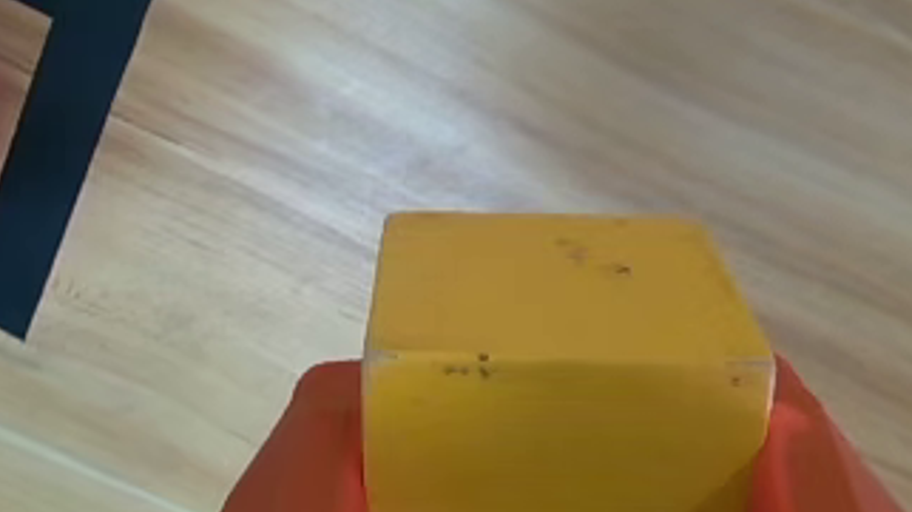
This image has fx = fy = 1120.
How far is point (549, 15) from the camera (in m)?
0.26
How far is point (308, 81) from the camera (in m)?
0.27
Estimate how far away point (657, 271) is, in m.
0.13
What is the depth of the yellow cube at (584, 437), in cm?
11.8
